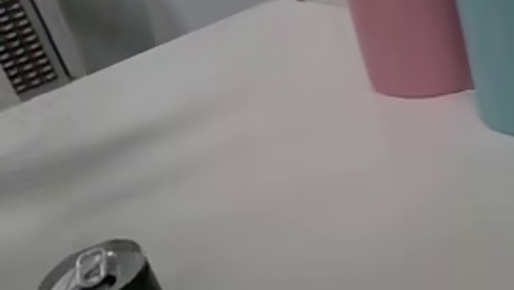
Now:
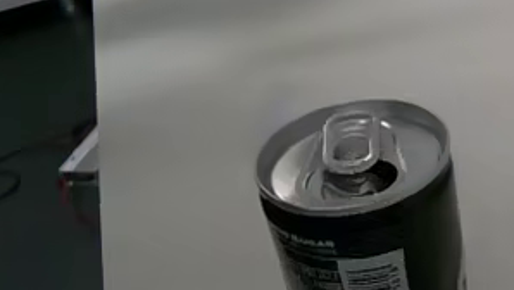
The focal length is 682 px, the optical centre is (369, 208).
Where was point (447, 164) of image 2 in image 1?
[144, 265]
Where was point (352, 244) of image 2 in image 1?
out of view
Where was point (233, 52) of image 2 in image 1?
[44, 217]
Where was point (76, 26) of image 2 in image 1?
out of view
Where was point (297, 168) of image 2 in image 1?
out of view
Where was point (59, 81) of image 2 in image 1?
out of view
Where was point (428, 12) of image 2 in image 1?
[194, 157]
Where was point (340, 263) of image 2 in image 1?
out of view
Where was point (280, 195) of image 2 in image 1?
out of view
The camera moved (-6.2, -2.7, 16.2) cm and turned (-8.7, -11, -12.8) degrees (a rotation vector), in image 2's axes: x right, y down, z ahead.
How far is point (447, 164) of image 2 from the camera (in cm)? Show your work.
Match in image 1: (144, 265)
Lens distortion: small
With the camera's turn undone = (144, 265) rotated by (8.7, 11, 12.8) degrees = (285, 127)
Shift in x = 285 − 447 = -162 px
Pixels from centre = 285 − 369 = -84 px
Depth = (focal length × move right − pixels from centre × move ahead) / shift = (682 × (-6.2) − (-84) × 16.2) / (-162) = (-4228.4 − (-1360.8)) / (-162) = -2867.6 / (-162) = 17.7 cm
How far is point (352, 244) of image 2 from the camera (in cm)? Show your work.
Match in image 1: out of view, so can't triangulate
Depth ≈ 16.5 cm
